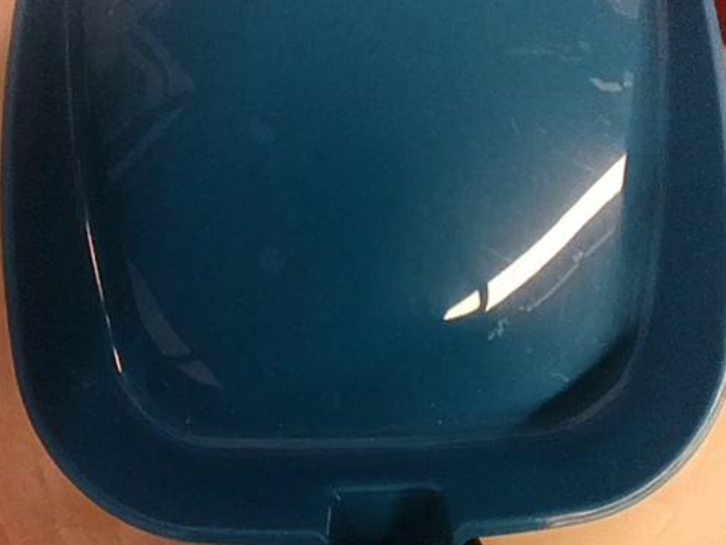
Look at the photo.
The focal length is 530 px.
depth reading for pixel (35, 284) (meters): 0.080
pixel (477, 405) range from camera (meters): 0.094
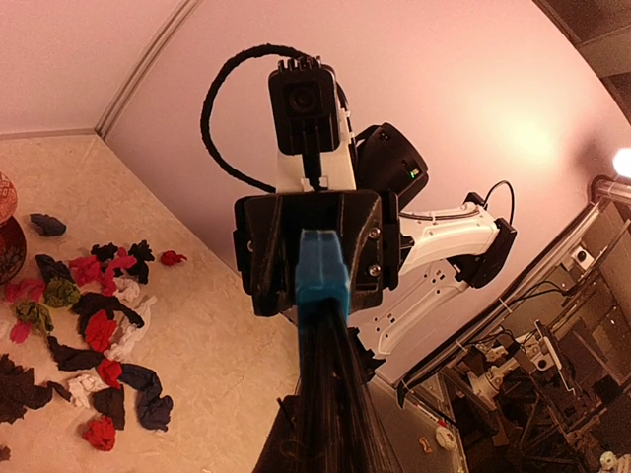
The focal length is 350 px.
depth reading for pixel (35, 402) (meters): 0.233
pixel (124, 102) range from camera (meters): 0.742
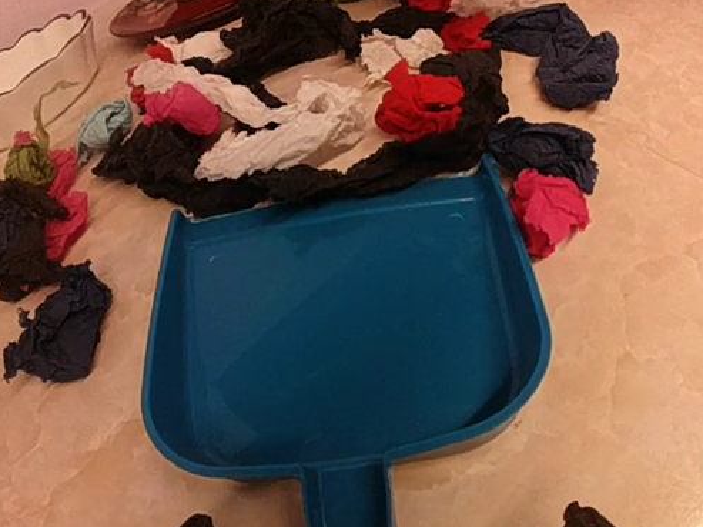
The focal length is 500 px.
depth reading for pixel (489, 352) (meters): 0.144
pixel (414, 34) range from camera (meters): 0.245
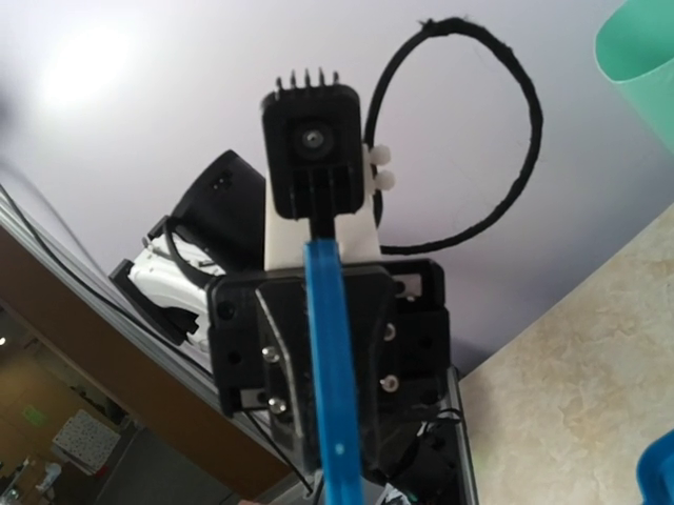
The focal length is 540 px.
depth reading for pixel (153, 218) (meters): 0.719
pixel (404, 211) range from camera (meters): 0.682
